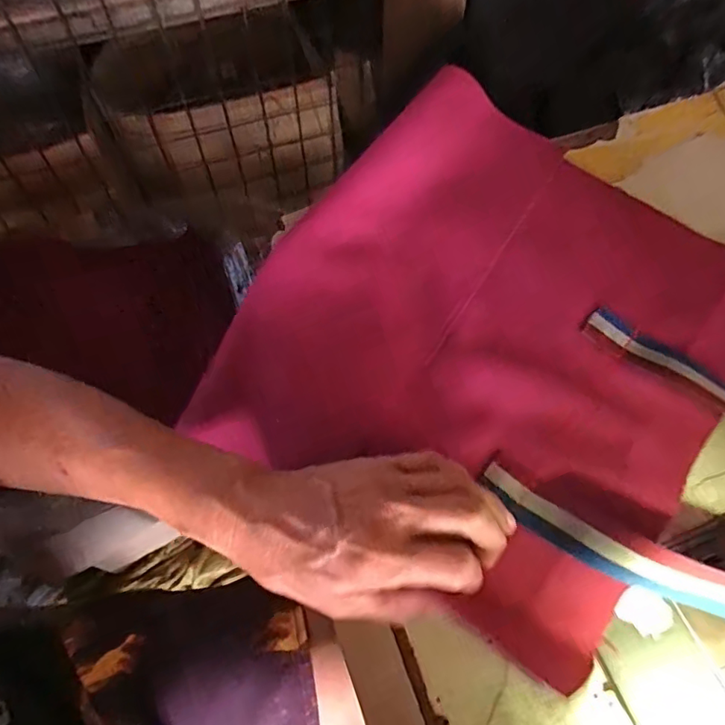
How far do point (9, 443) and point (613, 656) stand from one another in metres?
0.352

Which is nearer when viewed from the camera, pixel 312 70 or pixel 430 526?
pixel 430 526

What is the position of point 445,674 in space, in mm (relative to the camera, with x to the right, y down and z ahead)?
(42, 160, 272)

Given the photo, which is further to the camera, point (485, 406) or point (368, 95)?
point (368, 95)

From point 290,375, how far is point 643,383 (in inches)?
9.02

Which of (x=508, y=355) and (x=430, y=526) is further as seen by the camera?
(x=508, y=355)

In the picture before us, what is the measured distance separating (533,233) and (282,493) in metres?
0.250

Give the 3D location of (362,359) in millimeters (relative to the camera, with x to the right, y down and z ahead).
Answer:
(0, -2, 355)

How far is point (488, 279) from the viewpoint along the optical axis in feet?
1.216

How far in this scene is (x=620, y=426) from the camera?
1.093ft

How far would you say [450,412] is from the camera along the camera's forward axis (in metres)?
0.339

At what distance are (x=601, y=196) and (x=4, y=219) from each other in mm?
875

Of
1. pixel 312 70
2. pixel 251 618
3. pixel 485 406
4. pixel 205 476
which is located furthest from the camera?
pixel 312 70

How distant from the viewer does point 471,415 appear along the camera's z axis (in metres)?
0.339

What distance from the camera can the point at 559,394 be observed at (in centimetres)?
34.4

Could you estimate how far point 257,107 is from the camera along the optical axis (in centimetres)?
86.6

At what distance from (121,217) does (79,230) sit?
70 mm

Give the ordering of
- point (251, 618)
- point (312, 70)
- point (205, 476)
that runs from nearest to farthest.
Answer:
point (205, 476) < point (251, 618) < point (312, 70)

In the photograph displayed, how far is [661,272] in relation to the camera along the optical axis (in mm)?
381

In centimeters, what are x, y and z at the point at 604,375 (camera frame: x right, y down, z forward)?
(15.7, 0.9, 35.1)

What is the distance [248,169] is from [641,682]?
0.906 meters

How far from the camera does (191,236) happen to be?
3.080 ft

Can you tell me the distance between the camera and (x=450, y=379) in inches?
13.68
